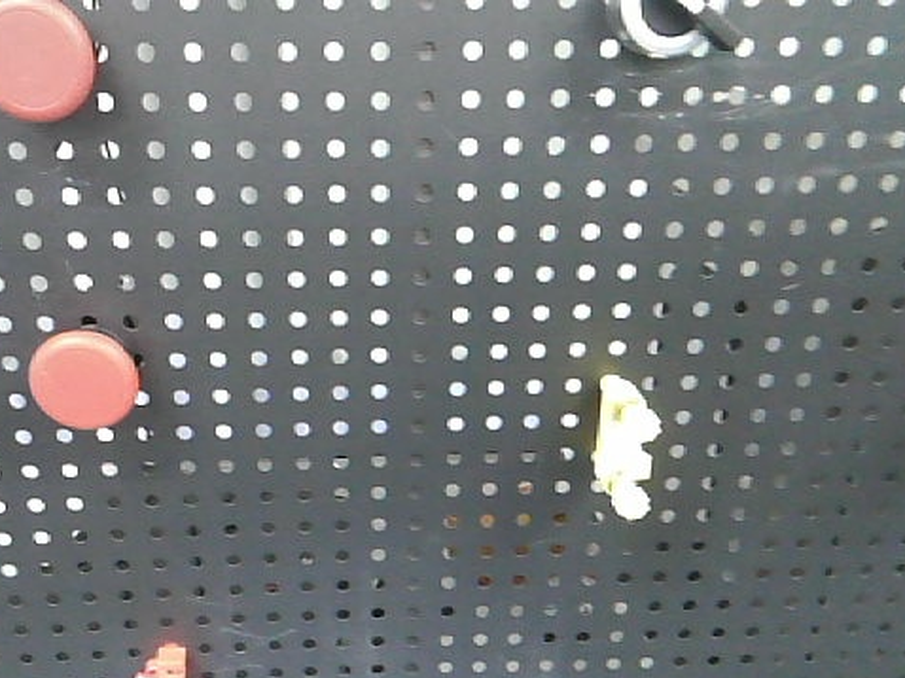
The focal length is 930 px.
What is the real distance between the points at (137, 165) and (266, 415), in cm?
10.6
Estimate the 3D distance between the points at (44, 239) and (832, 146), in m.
0.291
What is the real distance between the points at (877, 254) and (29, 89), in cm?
31.5
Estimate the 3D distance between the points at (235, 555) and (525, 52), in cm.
23.0
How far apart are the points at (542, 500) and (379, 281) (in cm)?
12.1
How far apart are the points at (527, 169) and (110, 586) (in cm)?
24.4
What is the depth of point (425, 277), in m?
0.355
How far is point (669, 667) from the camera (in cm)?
44.5
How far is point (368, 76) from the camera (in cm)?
32.2
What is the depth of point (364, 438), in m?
0.384
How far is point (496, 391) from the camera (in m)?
0.376
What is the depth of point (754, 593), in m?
0.430
